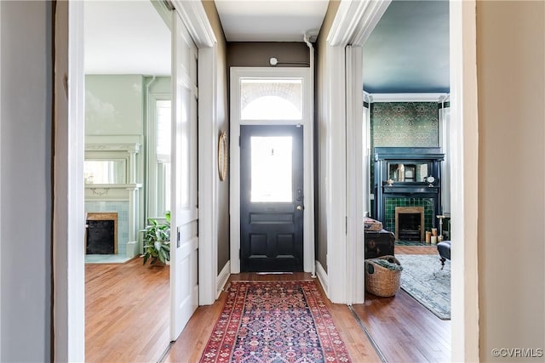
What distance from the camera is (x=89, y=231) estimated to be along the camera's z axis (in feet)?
16.0

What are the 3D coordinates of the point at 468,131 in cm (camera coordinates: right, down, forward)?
(58, -15, 88)

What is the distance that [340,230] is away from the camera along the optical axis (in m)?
2.81

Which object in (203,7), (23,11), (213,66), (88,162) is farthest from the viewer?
(88,162)

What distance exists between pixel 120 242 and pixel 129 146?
1.57 meters

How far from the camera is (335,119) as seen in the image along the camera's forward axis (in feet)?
9.25

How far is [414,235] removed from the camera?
21.7ft

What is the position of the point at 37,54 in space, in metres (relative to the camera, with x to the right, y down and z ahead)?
(-0.58, -0.31, 0.73)

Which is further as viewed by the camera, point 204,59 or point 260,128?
point 260,128

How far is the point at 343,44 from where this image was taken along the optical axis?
2.79m

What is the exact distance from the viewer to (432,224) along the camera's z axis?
21.6 feet

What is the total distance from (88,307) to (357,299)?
8.36ft

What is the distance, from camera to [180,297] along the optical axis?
229cm

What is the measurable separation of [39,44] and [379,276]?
10.2 feet

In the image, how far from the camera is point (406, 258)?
4824 millimetres

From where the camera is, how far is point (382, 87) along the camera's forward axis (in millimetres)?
6129

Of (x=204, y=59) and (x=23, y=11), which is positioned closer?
(x=23, y=11)

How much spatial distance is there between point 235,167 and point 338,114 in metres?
1.55

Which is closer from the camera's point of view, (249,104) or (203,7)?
(203,7)

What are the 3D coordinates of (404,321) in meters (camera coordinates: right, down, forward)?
(1.09, 1.16, 2.47)

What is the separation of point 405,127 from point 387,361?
5.75m

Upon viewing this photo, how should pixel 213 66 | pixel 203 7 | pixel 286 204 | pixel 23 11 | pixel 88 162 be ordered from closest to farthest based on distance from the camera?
pixel 23 11 → pixel 203 7 → pixel 213 66 → pixel 286 204 → pixel 88 162

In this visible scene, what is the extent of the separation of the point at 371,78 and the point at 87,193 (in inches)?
210
